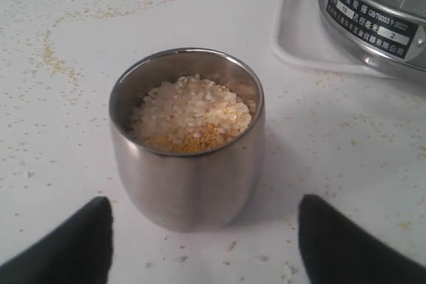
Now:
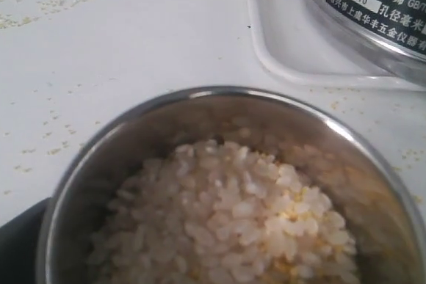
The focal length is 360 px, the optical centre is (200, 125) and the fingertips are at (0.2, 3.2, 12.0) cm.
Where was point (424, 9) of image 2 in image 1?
[377, 17]
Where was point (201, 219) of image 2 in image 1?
[180, 105]
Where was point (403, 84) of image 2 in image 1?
[369, 70]
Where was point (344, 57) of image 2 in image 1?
[339, 53]
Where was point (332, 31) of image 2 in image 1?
[330, 33]
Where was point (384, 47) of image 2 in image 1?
[357, 43]
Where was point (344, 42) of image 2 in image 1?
[337, 41]
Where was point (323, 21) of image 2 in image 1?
[325, 26]
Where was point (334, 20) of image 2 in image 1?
[329, 23]
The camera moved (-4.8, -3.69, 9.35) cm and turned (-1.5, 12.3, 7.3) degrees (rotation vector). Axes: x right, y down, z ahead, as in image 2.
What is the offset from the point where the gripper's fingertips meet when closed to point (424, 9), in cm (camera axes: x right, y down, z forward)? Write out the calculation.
Match in image 1: (377, 17)
Lens distortion: small
With the camera's turn undone = (377, 17) rotated by (1.5, -12.3, -7.3) degrees = (276, -1)
Disparity in x = 276 - 424 = -148 px
Pixels from centre = 276 - 200 = 76 px
Depth = (focal length * move right - pixels from centre * move ahead) / disparity = (360 * (-4.8) - 76 * 9.35) / (-148) = (-1728 - 710.6) / (-148) = -2438.6 / (-148) = 16.5 cm
Right of the camera ≈ 10.1 cm
Down from the camera ≈ -5.2 cm
From the fingertips = (right, down, depth) - fingertips = (10.1, -5.2, 16.5) - (0.2, 3.2, 12.0) = (9.9, -8.4, 4.5) cm
Between the fingers? no
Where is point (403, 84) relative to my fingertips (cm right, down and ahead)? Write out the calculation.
Match in image 1: (369, 70)
Lens distortion: small
With the camera's turn undone = (369, 70) rotated by (1.5, -12.3, -7.3) degrees = (275, 50)
Disparity in x = 275 - 403 = -128 px
Pixels from centre = 275 - 200 = 75 px
Depth = (focal length * move right - pixels from centre * move ahead) / disparity = (360 * (-4.8) - 75 * 9.35) / (-128) = (-1728 - 701.25) / (-128) = -2429.25 / (-128) = 19.0 cm
Right of the camera = (x - centre x) * depth / focal length = (403 - 200) * 19.0 / 360 = 10.7 cm
Down from the camera = (y - centre y) * depth / focal length = (84 - 125) * 19.0 / 360 = -2.2 cm
From the fingertips = (right, down, depth) - fingertips = (10.7, -2.2, 19.0) - (0.2, 3.2, 12.0) = (10.5, -5.4, 7.0) cm
Between the fingers? no
